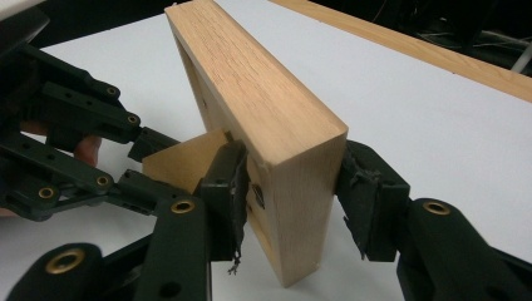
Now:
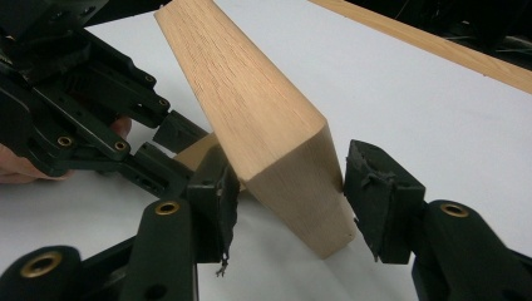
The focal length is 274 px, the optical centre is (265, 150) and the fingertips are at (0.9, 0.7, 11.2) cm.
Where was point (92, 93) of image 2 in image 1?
[51, 118]
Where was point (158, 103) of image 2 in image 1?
[127, 121]
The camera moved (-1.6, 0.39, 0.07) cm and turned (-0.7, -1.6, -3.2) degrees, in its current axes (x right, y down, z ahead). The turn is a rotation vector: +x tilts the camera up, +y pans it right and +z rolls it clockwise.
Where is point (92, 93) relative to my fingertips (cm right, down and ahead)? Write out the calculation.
In image 1: (51, 118)
Lens distortion: small
Without the rotation = (51, 118) rotated by (0.7, 1.6, 3.2) degrees = (65, 104)
Disparity in x = 65 - 92 = -27 px
Pixels from centre = 65 - 265 = -200 px
Depth = (focal length * move right - pixels from centre * move ahead) / disparity = (274 * (-1.6) - (-200) * 0.07) / (-27) = (-438.4 - (-14)) / (-27) = -424.4 / (-27) = 15.7 cm
Right of the camera = (x - centre x) * depth / focal length = (92 - 265) * 15.7 / 274 = -9.9 cm
Down from the camera = (y - centre y) * depth / focal length = (93 - 150) * 15.7 / 274 = -3.3 cm
Offset = (right, down, depth) - fingertips = (-9.9, -3.3, 15.7) - (0.9, 0.7, 11.2) = (-10.8, -4.0, 4.5) cm
Between the fingers? no
